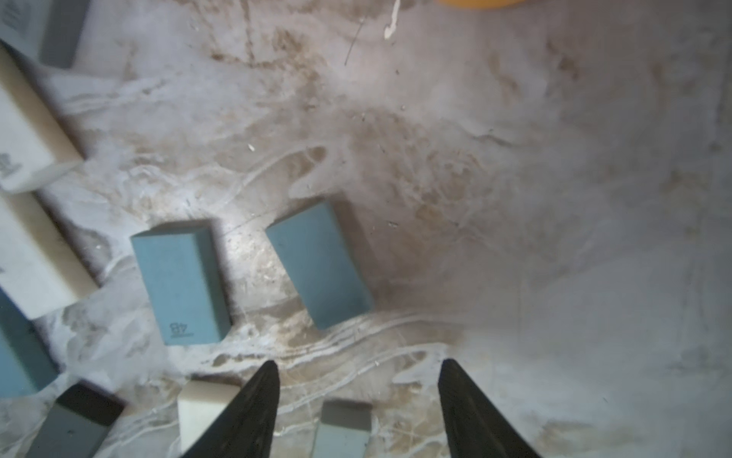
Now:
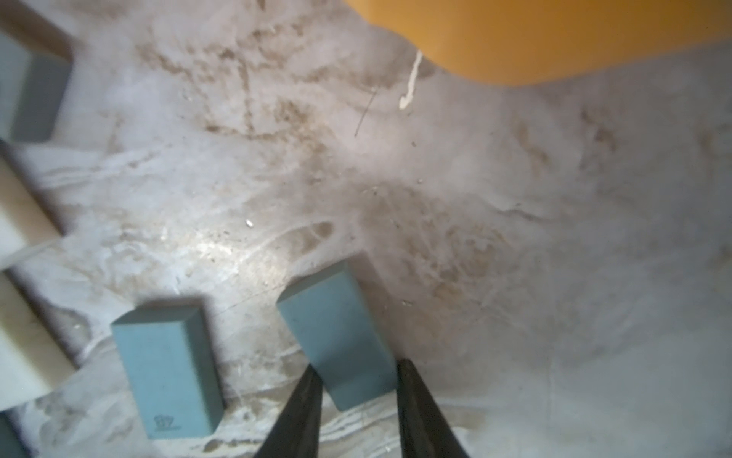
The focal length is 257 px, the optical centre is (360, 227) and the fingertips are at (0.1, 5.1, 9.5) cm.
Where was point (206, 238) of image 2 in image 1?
[213, 162]
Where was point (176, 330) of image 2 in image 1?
[188, 242]
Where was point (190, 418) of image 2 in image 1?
[201, 325]
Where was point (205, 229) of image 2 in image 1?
[212, 153]
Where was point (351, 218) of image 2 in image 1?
[342, 143]
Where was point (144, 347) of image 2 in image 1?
[160, 258]
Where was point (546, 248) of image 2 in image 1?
[516, 172]
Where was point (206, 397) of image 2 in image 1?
[214, 306]
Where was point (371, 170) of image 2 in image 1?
[359, 97]
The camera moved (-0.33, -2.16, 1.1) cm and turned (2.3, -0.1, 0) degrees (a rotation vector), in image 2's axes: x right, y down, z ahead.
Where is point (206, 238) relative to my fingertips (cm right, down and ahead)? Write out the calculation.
Match in image 1: (213, 162)
Lens distortion: small, but non-square pixels can throw off triangulation
Depth ≈ 8.3 cm
Right of the camera = (x − centre x) × depth ÷ focal length = (206 − 360) × 8.3 ÷ 257 = -5.0 cm
Down from the camera = (y − centre y) × depth ÷ focal length = (238 − 227) × 8.3 ÷ 257 = 0.4 cm
Offset = (right, down, depth) − fingertips = (-5.0, 0.4, 8.3) − (0.1, 5.1, 9.5) = (-5.1, -4.7, -1.2) cm
Would the fingertips close on that exact spot? no
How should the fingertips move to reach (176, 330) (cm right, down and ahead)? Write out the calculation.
Match in image 1: (188, 242)
Lens distortion: small, but non-square pixels can throw off triangulation
Depth ≈ 8.0 cm
Right of the camera ≈ -5.7 cm
Down from the camera ≈ 3.0 cm
Offset = (right, down, depth) − fingertips = (-5.7, 3.0, 8.0) − (0.1, 5.1, 9.5) = (-5.8, -2.1, -1.5) cm
Would the fingertips close on that exact spot? no
